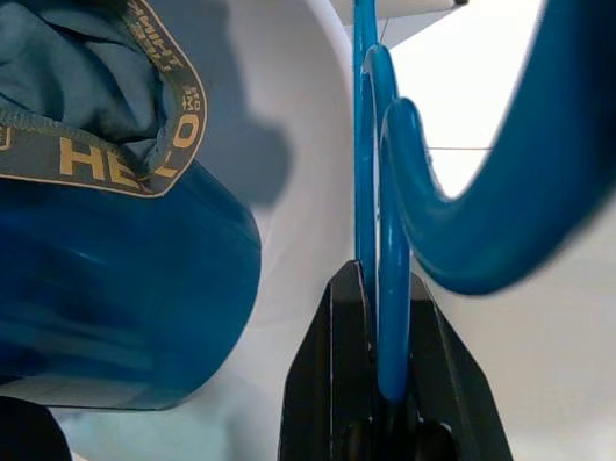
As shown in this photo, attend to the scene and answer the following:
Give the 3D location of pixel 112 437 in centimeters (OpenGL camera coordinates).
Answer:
(-18.0, -19.0, -45.7)

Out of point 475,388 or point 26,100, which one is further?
point 26,100

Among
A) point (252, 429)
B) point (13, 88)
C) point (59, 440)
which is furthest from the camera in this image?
point (252, 429)

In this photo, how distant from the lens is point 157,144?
0.862 feet

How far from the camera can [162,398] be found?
1.299 ft

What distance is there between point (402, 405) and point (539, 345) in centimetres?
65.0

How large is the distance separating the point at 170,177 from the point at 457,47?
0.80 metres

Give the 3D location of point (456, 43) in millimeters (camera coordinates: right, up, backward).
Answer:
(286, 361, -890)

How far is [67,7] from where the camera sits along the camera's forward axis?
0.660ft

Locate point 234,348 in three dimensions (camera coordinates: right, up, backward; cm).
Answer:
(-6.1, -9.8, -40.4)

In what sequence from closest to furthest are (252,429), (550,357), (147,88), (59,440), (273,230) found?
(147,88) < (59,440) < (252,429) < (273,230) < (550,357)

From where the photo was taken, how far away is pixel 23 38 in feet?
0.63

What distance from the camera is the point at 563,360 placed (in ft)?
2.02

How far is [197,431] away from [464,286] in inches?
15.49

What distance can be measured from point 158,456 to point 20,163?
315 millimetres

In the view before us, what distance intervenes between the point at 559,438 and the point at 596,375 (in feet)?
0.30

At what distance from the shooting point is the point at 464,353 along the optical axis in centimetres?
7.4

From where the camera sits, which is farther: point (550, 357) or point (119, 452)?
point (550, 357)

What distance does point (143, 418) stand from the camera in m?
0.43

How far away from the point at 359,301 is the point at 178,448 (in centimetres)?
38.5

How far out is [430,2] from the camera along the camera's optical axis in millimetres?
968

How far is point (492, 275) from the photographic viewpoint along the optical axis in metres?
0.05

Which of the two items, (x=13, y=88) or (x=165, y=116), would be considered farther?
(x=165, y=116)
